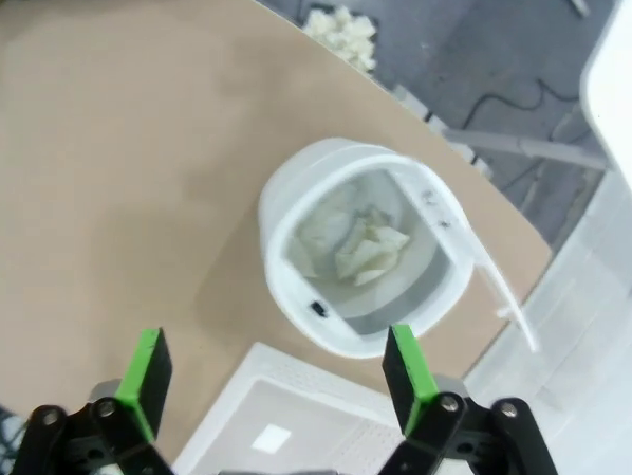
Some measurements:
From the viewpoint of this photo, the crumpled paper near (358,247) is 13.7 inches away.
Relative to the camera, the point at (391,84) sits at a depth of 46.5 inches.
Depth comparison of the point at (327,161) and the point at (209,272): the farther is the point at (209,272).
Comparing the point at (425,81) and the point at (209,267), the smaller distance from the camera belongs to the point at (209,267).
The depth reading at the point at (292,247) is 14.2 inches.
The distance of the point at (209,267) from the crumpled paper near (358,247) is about 5.6 inches.
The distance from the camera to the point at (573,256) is 54.5 inches.
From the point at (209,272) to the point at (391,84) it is 40.9 inches.
